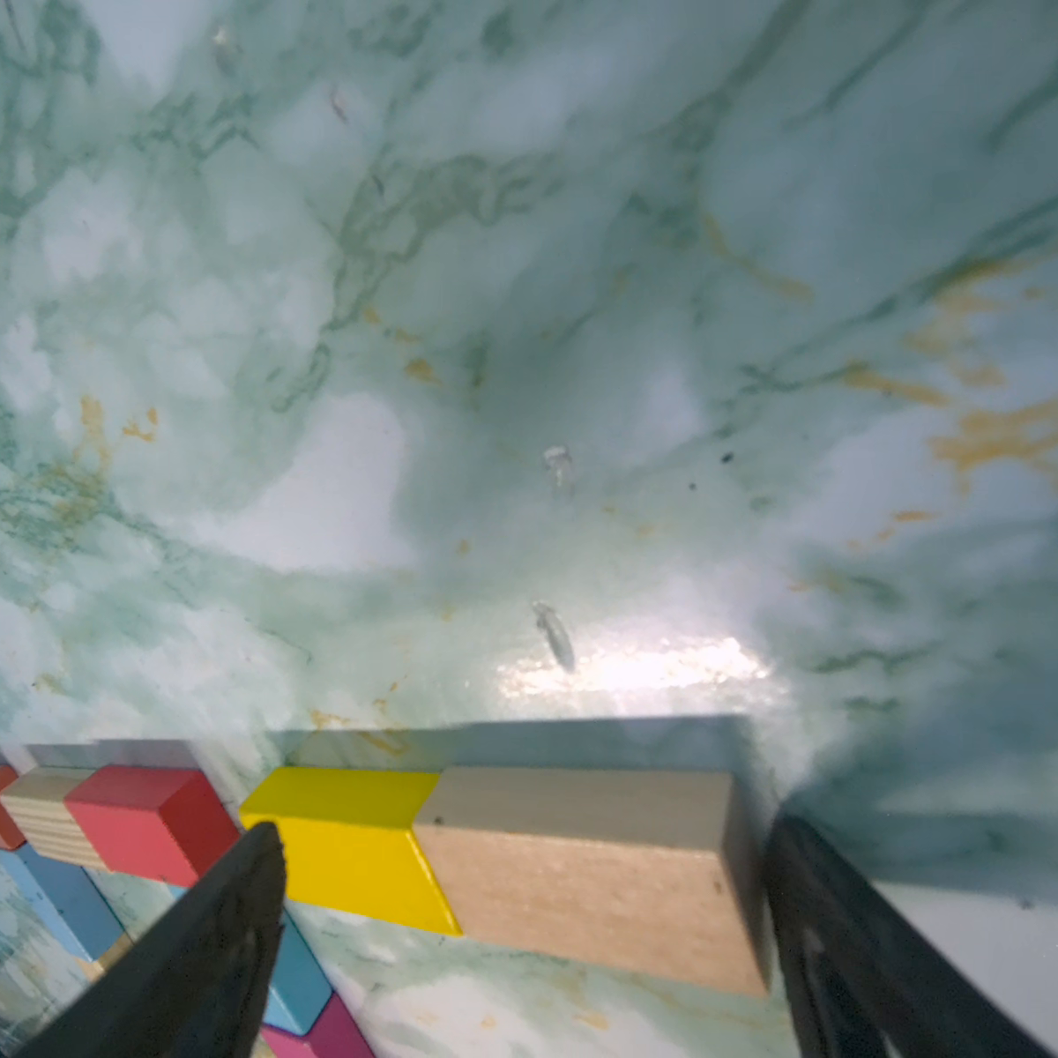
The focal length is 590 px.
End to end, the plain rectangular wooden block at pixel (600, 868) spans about 0.058 m.
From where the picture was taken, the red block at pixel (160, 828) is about 0.164 m away.
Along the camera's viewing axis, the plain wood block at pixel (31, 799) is 0.205 m out.
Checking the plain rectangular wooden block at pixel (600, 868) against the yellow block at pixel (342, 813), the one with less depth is the plain rectangular wooden block.
